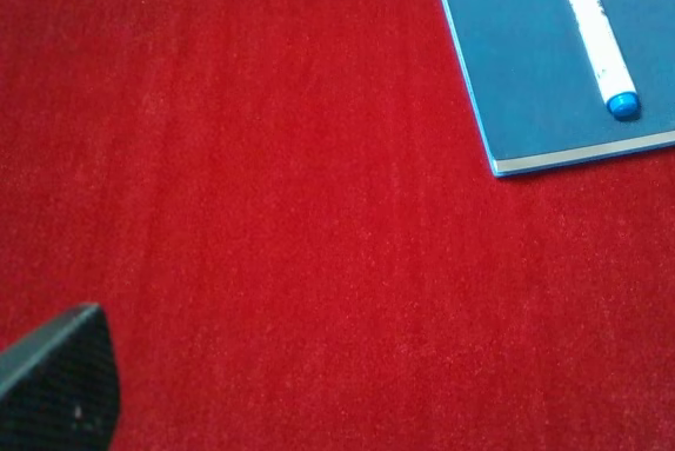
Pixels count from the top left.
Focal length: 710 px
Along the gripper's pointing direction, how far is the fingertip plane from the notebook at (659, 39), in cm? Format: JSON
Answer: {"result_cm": 29.9}
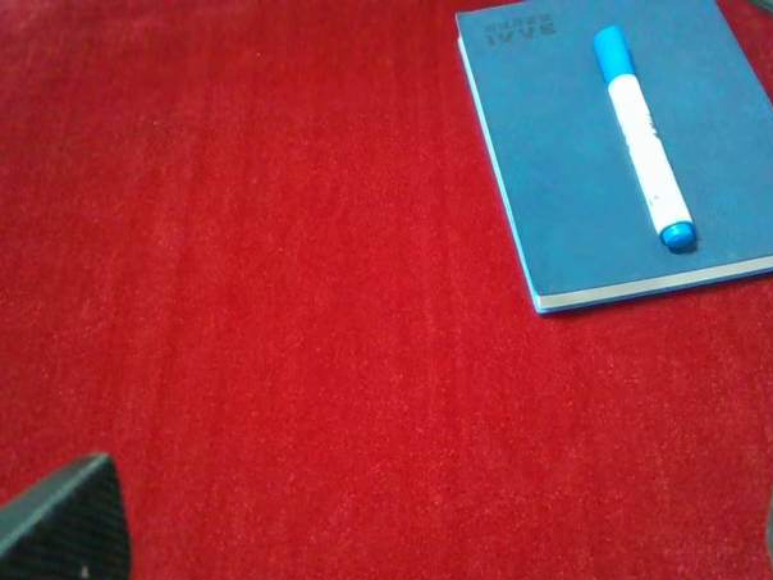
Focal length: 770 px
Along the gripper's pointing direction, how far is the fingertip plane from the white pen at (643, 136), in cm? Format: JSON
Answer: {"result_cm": 30.0}
